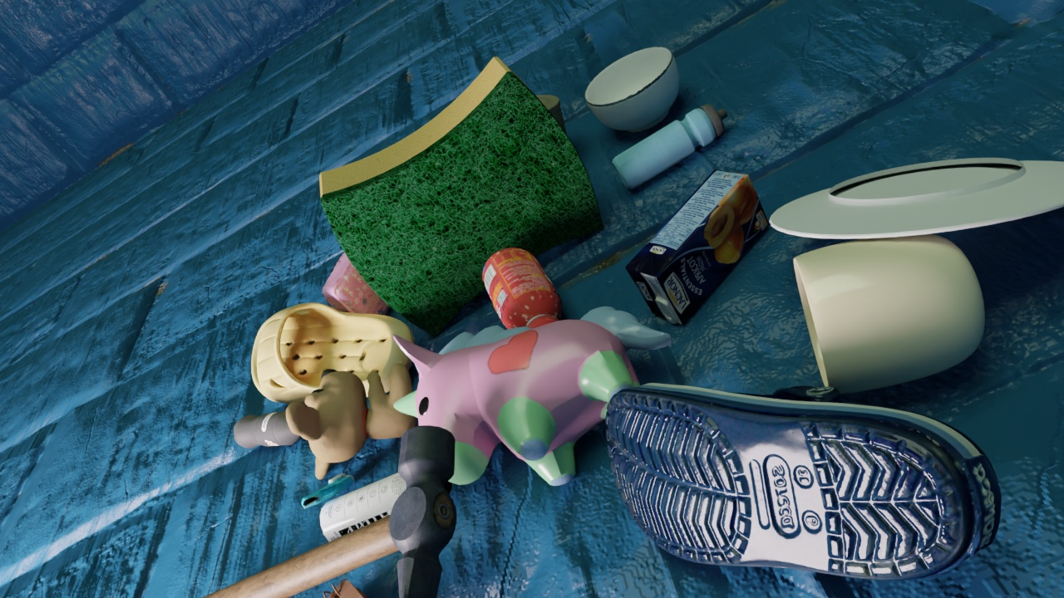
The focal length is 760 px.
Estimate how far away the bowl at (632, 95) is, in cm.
91.5
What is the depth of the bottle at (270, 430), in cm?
81.9
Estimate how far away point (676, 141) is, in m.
0.801
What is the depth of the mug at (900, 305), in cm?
50.0
